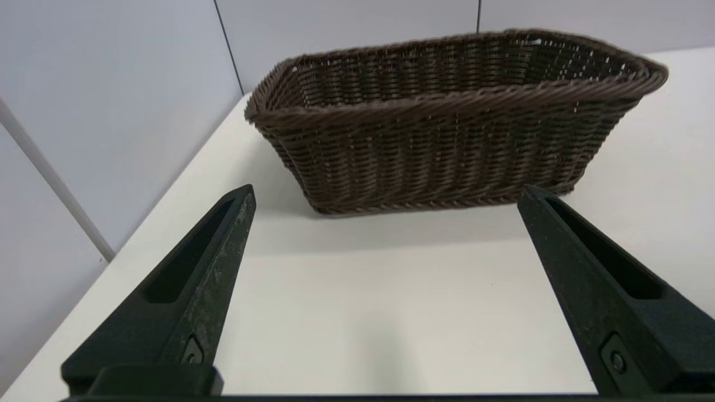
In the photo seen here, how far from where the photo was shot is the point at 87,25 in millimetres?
309

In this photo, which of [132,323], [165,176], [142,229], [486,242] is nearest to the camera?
[132,323]

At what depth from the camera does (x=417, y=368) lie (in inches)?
8.13

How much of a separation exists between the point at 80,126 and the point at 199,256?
0.948ft

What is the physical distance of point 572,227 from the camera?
9.7 cm

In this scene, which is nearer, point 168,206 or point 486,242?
point 486,242

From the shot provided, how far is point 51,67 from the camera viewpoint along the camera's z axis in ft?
0.895

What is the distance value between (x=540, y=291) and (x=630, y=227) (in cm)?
9.8

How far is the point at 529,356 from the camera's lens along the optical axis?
203 mm

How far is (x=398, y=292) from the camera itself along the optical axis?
250mm

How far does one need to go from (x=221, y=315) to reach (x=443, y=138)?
0.209 meters

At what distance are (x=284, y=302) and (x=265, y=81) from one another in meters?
0.192

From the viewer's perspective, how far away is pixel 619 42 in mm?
552

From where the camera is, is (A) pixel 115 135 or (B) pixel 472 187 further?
(A) pixel 115 135

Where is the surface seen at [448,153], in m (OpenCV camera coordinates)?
(0.071, -0.034, 0.270)

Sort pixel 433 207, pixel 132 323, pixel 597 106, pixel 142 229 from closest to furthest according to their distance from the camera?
pixel 132 323
pixel 597 106
pixel 433 207
pixel 142 229

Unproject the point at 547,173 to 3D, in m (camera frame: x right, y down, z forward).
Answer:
(0.154, -0.019, 0.286)

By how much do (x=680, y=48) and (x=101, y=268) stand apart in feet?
2.671

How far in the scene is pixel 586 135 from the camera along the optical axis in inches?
10.13

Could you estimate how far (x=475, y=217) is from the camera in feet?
0.981

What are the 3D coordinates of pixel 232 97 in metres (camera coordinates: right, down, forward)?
(-0.200, -0.165, 0.590)

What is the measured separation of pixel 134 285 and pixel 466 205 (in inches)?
11.03

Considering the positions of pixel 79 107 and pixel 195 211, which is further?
pixel 195 211
